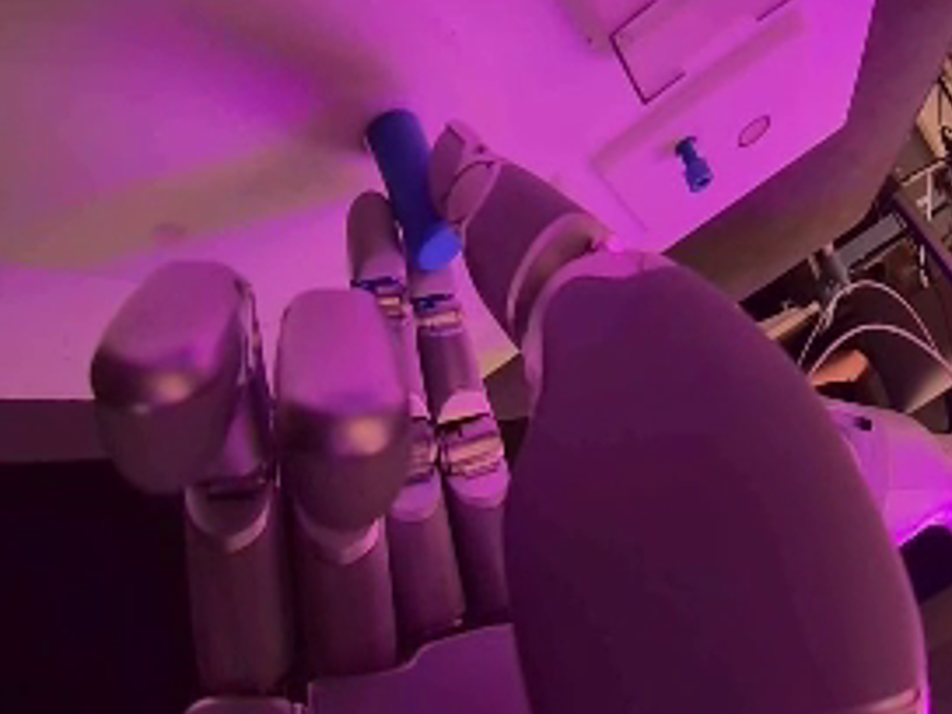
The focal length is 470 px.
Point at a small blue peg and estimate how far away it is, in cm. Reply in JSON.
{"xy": [411, 190], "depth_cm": 12.3}
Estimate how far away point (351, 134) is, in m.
0.139
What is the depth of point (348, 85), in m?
0.123
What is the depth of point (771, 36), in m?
0.178
